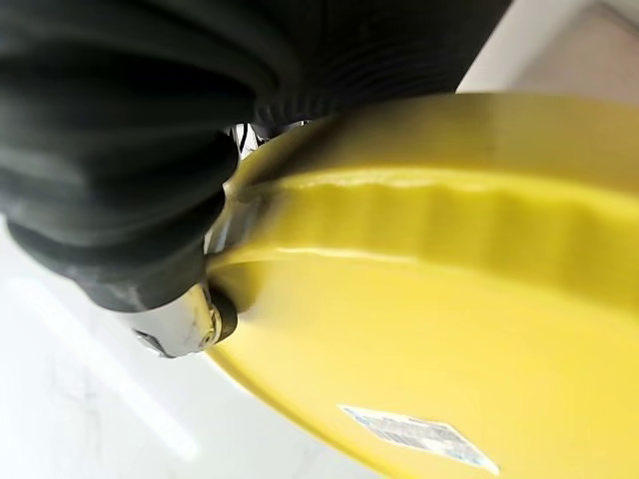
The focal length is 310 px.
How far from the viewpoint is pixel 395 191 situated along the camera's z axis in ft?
0.176

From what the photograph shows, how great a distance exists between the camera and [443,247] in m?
0.047

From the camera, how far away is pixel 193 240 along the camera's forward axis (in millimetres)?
59

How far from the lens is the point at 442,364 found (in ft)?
0.296

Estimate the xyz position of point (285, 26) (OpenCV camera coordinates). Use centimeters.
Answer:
(-0.3, -3.6, 4.8)

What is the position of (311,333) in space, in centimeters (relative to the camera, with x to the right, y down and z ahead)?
(0.2, 2.6, 10.6)

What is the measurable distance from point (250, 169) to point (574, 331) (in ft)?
0.263

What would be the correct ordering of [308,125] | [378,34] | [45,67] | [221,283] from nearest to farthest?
[45,67]
[378,34]
[308,125]
[221,283]

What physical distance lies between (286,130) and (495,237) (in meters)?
0.058

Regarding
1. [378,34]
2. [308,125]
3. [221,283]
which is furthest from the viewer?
[221,283]

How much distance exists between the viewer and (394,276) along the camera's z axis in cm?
7.1

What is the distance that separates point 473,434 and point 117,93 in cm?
14.6

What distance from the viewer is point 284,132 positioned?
0.271ft

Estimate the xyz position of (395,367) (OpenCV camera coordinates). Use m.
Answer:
(0.029, 0.036, 0.101)

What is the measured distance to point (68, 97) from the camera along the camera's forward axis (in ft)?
0.115

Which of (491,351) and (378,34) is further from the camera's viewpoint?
(491,351)

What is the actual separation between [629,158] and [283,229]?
0.055 metres

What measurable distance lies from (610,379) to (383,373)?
0.190 feet

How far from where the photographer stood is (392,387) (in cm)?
11.3

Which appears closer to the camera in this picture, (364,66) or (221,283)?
(364,66)

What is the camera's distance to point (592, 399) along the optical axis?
7.7cm

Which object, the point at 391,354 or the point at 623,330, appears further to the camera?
the point at 391,354

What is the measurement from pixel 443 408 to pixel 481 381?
28 mm
